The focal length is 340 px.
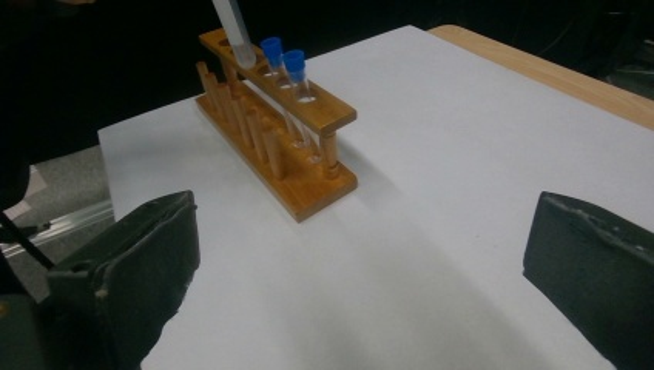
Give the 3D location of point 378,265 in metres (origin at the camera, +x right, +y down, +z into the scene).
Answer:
(0.040, 0.063, 0.258)

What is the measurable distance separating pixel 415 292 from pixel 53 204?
1520 millimetres

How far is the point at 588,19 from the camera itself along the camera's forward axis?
123.4 cm

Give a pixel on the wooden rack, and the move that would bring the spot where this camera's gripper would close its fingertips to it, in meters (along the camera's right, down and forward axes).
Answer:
(309, 181), offset (-0.024, -0.010, 0.195)

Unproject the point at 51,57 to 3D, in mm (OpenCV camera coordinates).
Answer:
(-738, -341, 895)

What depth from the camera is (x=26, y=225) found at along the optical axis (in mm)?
1206

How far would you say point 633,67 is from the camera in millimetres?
1555

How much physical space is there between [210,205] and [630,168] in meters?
0.391

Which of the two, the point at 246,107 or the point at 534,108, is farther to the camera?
the point at 534,108

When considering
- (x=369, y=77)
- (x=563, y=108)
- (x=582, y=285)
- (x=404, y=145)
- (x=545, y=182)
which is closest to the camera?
(x=582, y=285)

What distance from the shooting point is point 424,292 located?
24.0cm

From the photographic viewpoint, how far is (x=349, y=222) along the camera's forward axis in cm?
28.9

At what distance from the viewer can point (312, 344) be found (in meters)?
0.221

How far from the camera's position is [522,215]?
0.921 feet

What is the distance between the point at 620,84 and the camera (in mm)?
1472

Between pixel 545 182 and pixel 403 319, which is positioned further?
pixel 545 182

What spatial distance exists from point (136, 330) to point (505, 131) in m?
0.384

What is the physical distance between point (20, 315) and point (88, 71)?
1.142m
